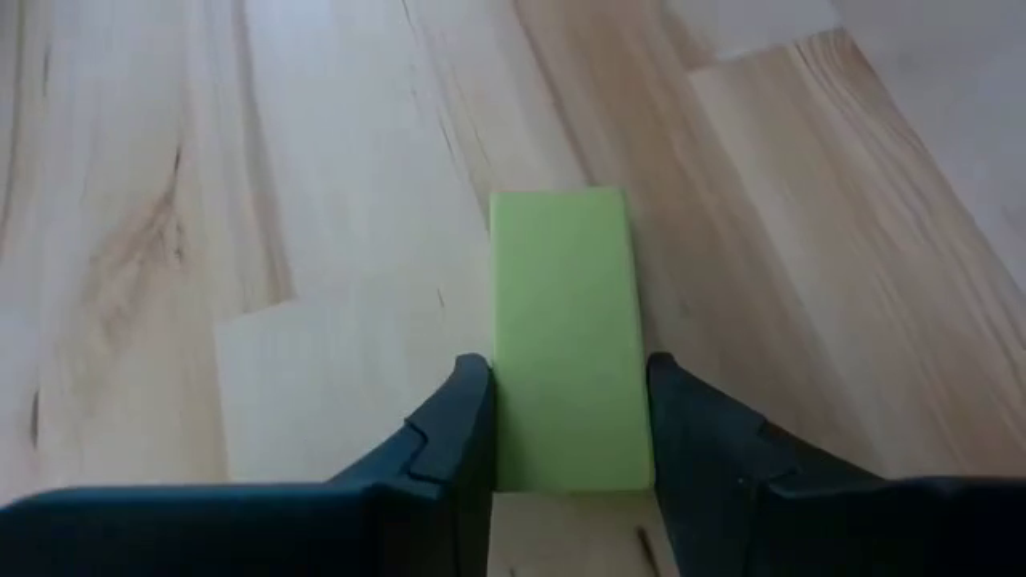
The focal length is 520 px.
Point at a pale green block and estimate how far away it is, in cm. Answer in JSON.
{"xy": [574, 441], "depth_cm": 9.2}
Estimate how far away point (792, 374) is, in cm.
10.3
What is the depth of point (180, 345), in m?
0.118
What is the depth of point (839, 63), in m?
0.122
